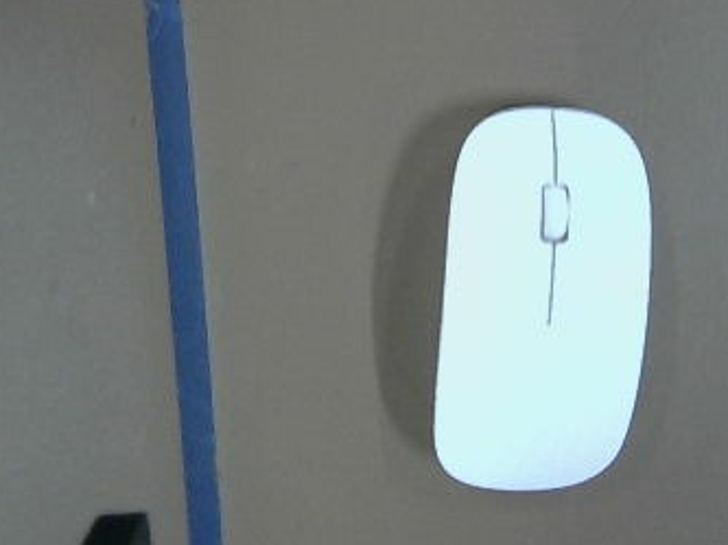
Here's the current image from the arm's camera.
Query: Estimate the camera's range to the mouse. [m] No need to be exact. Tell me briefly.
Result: Estimated at 0.28 meters.
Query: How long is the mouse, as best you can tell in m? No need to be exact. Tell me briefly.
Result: It's about 0.11 meters long.
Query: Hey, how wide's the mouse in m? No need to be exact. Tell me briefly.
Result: Close to 0.06 meters.
